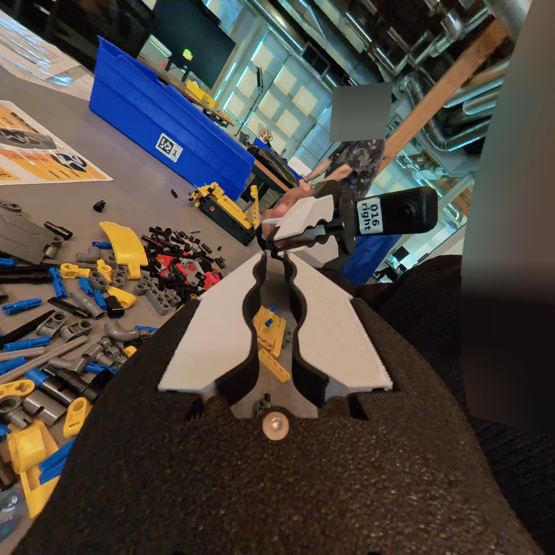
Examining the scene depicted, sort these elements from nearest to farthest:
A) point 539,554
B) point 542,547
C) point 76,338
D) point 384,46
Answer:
point 539,554 < point 76,338 < point 542,547 < point 384,46

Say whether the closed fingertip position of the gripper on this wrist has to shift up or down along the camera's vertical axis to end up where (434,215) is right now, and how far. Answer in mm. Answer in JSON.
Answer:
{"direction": "up", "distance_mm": 46}

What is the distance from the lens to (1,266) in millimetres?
136

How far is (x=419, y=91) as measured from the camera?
3.126m

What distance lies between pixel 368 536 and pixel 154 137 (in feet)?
1.754

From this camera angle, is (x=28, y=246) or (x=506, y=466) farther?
(x=506, y=466)

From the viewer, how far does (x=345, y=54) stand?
410.2 cm

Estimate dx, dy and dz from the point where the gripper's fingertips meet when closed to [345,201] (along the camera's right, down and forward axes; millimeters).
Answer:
(73, -67, 99)

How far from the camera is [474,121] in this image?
9.779ft

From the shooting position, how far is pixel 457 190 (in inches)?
132.85

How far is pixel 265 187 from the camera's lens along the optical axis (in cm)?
206.2

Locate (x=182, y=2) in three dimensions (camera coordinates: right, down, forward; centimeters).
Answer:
(-175.0, -505.8, 427.7)

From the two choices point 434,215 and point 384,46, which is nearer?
point 434,215

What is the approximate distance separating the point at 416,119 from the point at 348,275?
1.946m

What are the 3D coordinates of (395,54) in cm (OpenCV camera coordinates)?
(177.7, -335.2, 350.4)

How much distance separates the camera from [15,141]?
22.4 cm

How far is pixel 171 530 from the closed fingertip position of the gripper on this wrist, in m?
0.128

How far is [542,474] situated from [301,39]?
6.958 meters

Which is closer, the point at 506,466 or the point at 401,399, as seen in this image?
the point at 401,399

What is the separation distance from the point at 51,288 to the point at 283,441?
17.9 cm

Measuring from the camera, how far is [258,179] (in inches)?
67.24

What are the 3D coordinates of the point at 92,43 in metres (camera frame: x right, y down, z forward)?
(-1.151, -1.452, 1.445)

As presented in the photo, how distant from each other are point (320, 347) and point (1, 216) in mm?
197

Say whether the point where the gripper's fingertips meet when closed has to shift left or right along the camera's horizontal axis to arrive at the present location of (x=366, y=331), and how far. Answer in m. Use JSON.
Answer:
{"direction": "right", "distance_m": 0.031}

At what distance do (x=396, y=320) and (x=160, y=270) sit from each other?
0.292 metres

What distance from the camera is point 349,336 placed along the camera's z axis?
79mm

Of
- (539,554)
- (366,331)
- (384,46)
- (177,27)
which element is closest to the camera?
(539,554)
